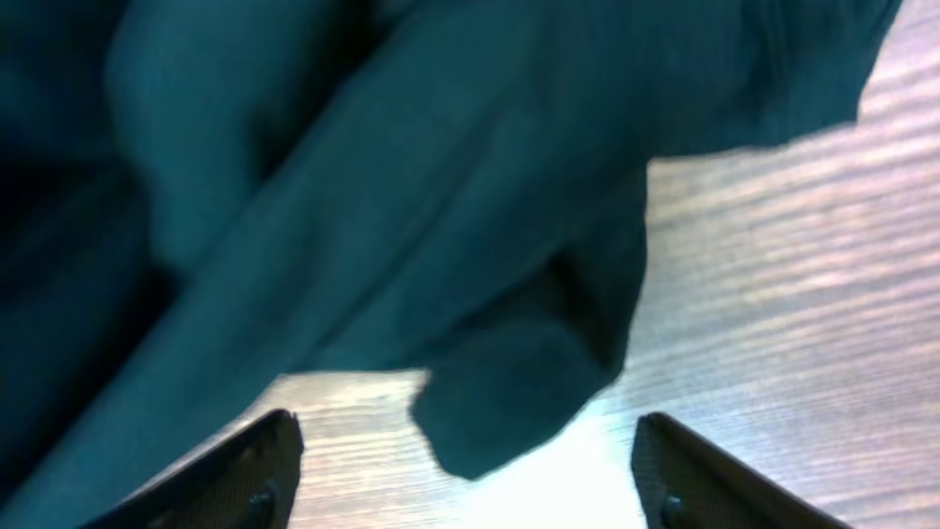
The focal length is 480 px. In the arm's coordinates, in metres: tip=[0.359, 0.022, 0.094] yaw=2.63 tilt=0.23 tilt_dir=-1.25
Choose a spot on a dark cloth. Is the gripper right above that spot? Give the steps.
Dark cloth: pixel (406, 232)
Spot straight below the gripper: (507, 291)
Offset right in the picture: about -0.035 m
Offset up in the picture: about 0.024 m
Picture right, in the arm's axes = (cos(yaw), sin(yaw)) = (cos(2.63), sin(2.63)) = (-0.872, 0.490)
Picture up, in the arm's axes = (-sin(yaw), cos(yaw)) = (-0.490, -0.872)
Move = offset right * picture right + offset up * picture up = -0.035 * (-0.872, 0.490) + 0.024 * (-0.490, -0.872) = (0.019, -0.038) m
Target = tip + move = (0.359, 0.022) + (0.019, -0.038) = (0.378, -0.016) m
Length of the move = sqrt(0.019^2 + (-0.038)^2) = 0.042 m
Lined up (within 0.02 m)? 0.042 >= 0.02, so no
